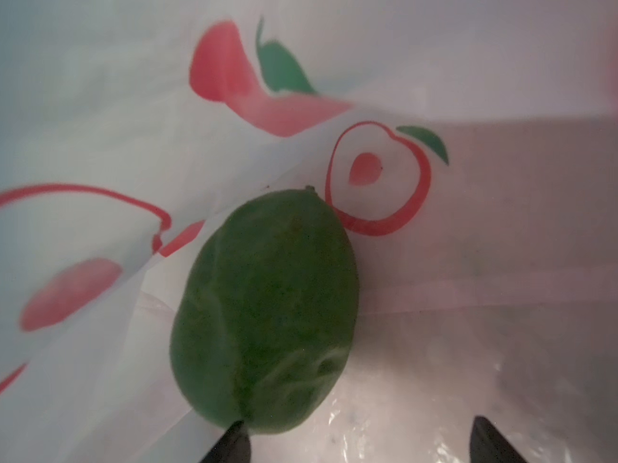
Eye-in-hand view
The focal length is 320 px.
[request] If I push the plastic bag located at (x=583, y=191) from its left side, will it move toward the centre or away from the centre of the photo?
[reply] Away from the centre
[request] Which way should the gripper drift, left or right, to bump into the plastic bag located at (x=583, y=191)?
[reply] Right
